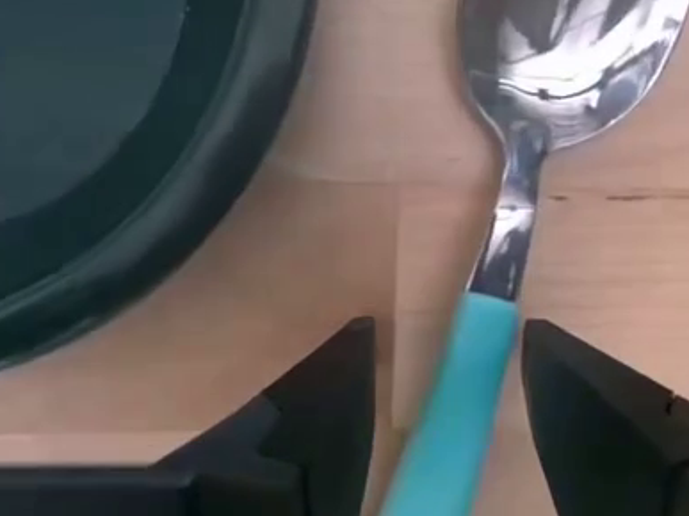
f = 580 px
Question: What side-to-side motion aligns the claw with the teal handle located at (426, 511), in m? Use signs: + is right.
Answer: -0.006

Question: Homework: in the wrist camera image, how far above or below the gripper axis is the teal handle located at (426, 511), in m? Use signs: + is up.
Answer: -0.023

